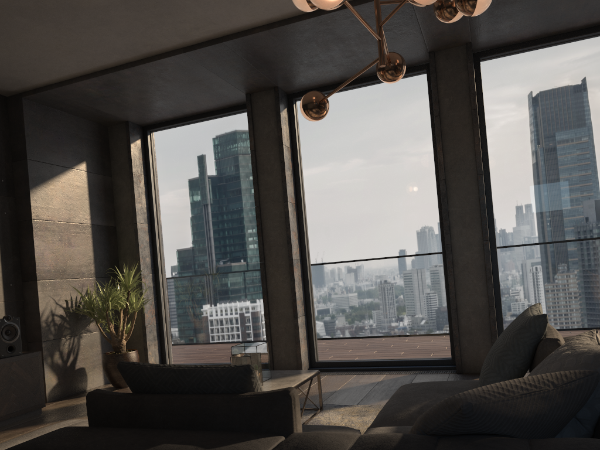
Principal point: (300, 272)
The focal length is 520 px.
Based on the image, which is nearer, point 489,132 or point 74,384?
point 489,132

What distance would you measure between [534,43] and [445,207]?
5.56 ft

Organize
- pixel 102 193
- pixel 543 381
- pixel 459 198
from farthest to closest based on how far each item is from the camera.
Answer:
1. pixel 102 193
2. pixel 459 198
3. pixel 543 381

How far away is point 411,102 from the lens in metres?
5.18

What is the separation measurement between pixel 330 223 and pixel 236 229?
1.12 meters

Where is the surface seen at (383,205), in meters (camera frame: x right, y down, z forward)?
(0.86, -0.68, 5.31)

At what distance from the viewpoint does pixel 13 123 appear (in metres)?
5.13

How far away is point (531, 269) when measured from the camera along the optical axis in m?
4.83

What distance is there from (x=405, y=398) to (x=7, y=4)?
3.67 meters

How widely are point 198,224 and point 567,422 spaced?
5.15 metres

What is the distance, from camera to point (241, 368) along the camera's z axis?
160cm

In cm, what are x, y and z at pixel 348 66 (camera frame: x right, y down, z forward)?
(47, -199, 501)

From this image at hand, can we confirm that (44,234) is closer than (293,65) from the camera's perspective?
No

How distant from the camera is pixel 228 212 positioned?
5.94m

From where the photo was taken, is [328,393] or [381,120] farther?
[381,120]

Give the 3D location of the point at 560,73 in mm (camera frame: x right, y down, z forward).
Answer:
(2367, -1808, 4702)

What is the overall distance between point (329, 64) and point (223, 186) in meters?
1.84

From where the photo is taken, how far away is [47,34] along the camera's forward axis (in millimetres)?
4010

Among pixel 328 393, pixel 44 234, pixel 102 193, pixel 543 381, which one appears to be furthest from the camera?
pixel 102 193

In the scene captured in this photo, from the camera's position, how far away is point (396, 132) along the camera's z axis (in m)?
5.24

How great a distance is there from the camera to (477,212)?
4.73 meters

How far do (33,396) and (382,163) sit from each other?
3.95 m

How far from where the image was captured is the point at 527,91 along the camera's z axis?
4.80 m
